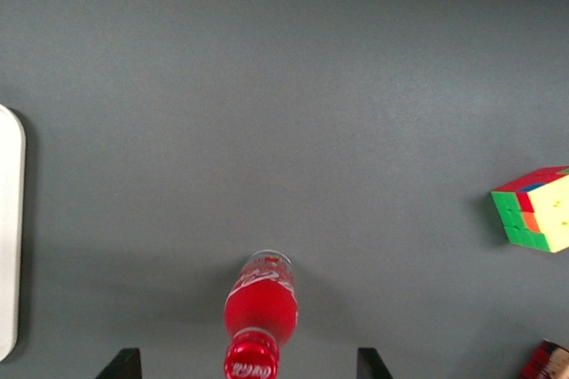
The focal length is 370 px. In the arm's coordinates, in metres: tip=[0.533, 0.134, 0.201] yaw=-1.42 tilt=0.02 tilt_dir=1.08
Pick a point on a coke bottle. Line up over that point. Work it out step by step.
Coke bottle: pixel (260, 309)
Going straight down, the gripper lands at: (256, 294)
Offset right in the picture ≈ 0.003 m
Offset up in the picture ≈ -0.008 m
Picture right, in the arm's axes = (cos(yaw), sin(yaw)) = (cos(-1.42), sin(-1.42)) = (0.150, -0.989)
Picture up, in the arm's axes = (-sin(yaw), cos(yaw)) = (0.989, 0.150)
Move = offset right · picture right + offset up · picture up = 0.003 · (0.150, -0.989) + (-0.008) · (0.989, 0.150) = (-0.007, -0.004) m
New position = tip + move = (0.533, 0.134) + (-0.007, -0.004) = (0.526, 0.130) m
Distance to move = √((-0.007)² + (-0.004)²) = 0.008 m
Lined up before the move (within 0.02 m)? 0.008 < 0.02, so yes
